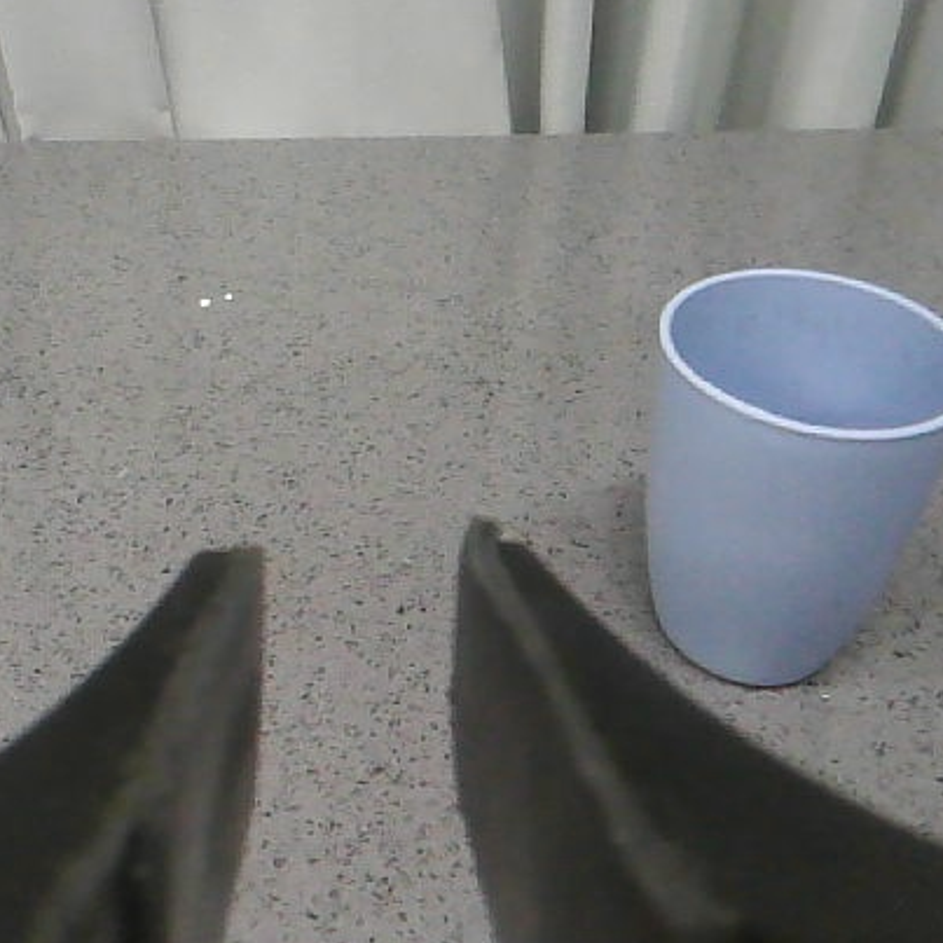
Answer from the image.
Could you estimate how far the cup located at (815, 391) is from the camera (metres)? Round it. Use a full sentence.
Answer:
The camera sees the cup located at (815, 391) at a depth of 0.34m.
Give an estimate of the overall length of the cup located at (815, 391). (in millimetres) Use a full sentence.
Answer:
The longest measurement of the cup located at (815, 391) is around 117mm.
